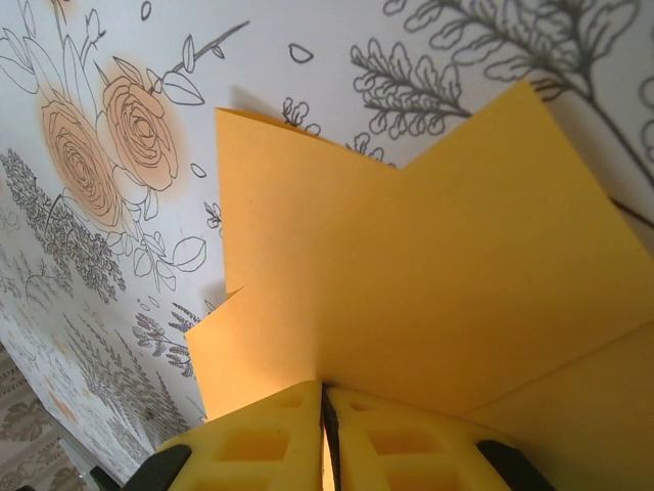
Straight-line distance, the paper seen at (429, 285) to the surface at (286, 426): 3.4 cm.
The camera is separated from the surface at (15, 202) by 17.8 cm.
Relative to the camera, the paper seen at (429, 285) sits at a depth of 6.0 cm.
Measured point to point, the surface at (57, 457) and the surface at (15, 202) are 66.4 cm apart.
